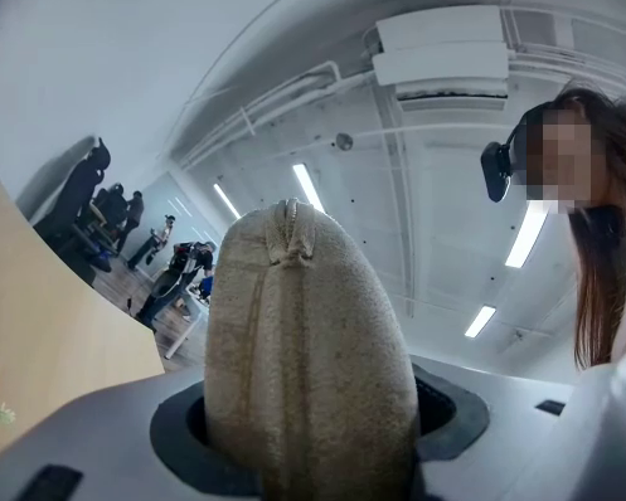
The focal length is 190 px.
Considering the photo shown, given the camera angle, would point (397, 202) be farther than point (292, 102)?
Yes

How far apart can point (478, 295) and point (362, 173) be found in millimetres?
2934

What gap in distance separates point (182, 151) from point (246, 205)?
219.5 centimetres

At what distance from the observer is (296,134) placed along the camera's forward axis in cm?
292.8

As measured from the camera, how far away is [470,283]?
2.649 m

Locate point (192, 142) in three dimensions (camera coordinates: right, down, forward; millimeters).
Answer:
(-2607, -2346, 3491)

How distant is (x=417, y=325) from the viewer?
166.58 inches

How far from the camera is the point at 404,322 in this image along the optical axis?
444.1 cm

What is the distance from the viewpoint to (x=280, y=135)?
314.3 cm

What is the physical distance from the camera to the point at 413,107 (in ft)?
4.128

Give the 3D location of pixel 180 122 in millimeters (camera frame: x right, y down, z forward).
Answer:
(-1708, -1668, 1963)

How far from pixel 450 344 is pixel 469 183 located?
3.834 metres

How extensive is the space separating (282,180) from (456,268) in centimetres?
378.7

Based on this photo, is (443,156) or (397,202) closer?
(443,156)

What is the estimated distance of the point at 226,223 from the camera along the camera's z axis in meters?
5.491

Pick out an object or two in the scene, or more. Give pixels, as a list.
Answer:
- case (302, 384)

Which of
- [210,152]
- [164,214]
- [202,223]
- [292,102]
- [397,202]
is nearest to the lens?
[292,102]

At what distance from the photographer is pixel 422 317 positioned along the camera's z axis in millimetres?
4213
